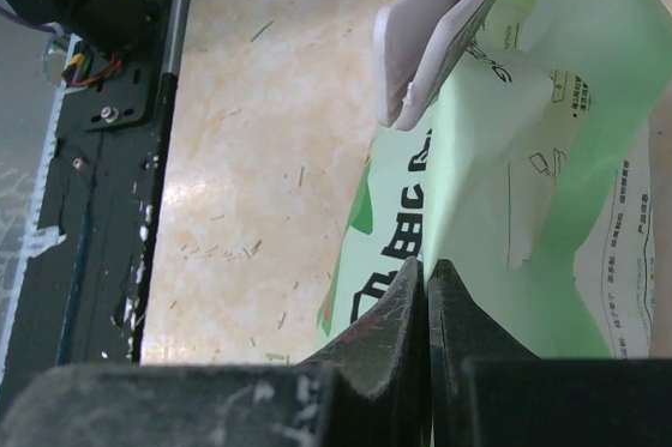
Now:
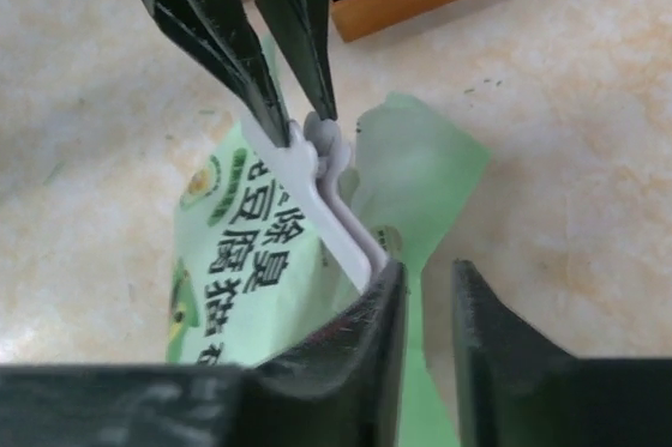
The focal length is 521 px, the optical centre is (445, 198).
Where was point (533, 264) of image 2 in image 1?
out of view
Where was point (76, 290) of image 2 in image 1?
[251, 155]
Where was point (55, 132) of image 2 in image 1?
out of view
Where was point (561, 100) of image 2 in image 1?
out of view
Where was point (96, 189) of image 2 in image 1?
[296, 57]
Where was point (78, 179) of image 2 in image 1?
[282, 41]
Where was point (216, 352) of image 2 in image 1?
hidden
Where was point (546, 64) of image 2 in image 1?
out of view
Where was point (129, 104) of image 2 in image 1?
out of view
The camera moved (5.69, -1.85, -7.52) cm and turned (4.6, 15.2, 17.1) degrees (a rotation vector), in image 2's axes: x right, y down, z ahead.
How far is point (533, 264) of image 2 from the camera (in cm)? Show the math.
Same point in image 1: out of view, so can't triangulate
Estimated depth ≈ 39.1 cm
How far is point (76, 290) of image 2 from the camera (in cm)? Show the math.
Same point in image 1: (251, 155)
Lens distortion: small
Corrected for the turn = (251, 155) rotated by (-4.6, -15.2, -17.1) degrees = (75, 284)
Disparity in y = 284 - 290 = -6 px, too small to triangulate
Estimated depth ≈ 42.7 cm
